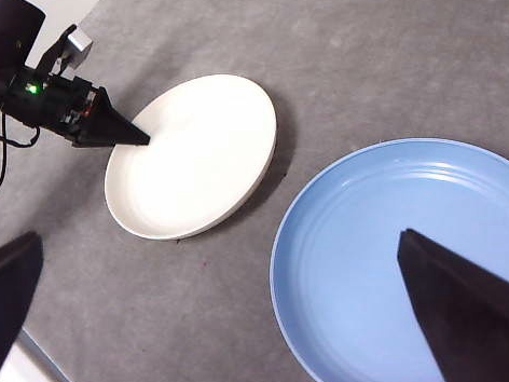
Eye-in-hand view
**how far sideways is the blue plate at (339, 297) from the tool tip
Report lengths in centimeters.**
It's 8.7 centimeters right.

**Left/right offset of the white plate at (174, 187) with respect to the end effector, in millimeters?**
Looks like 47 millimeters left.

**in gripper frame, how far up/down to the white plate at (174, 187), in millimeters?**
Shift 163 millimeters down.

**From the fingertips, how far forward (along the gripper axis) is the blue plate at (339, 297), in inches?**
That'd be 7.3 inches.

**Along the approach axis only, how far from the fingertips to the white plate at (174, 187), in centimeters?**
33.7 centimeters forward.

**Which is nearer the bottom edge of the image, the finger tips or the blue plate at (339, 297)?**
The blue plate at (339, 297) is nearer the bottom of the image than the finger tips.

